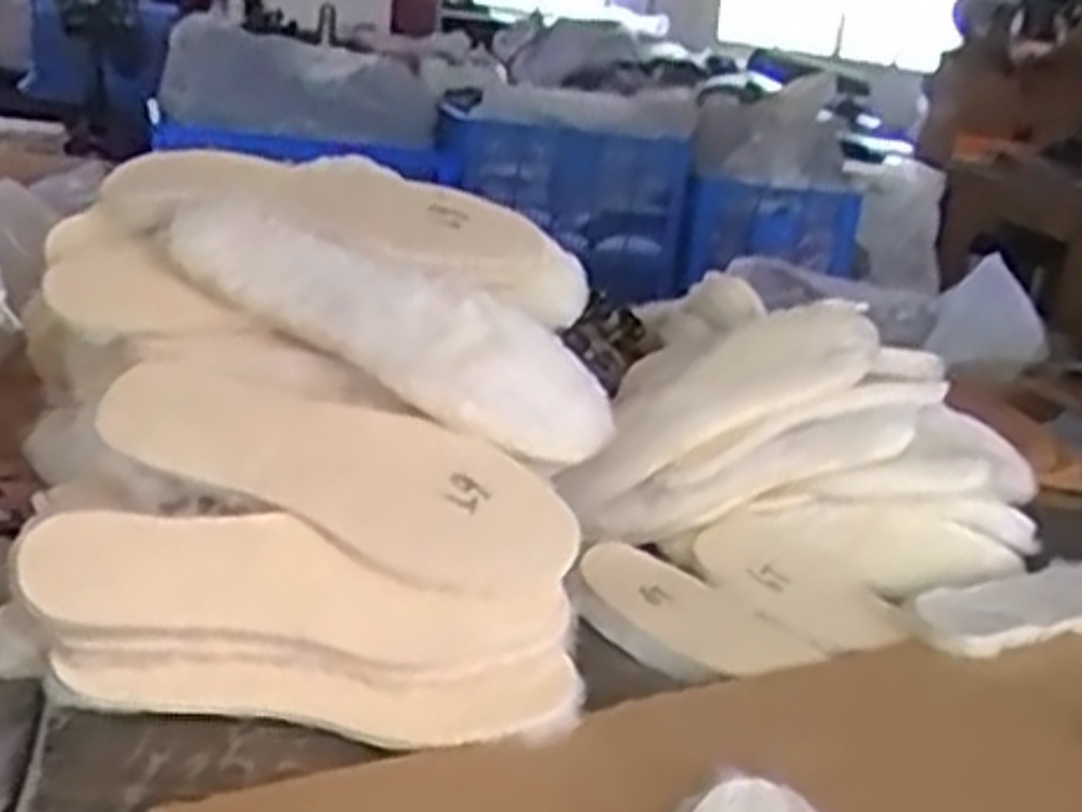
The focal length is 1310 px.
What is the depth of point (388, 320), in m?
0.78
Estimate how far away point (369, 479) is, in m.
0.74
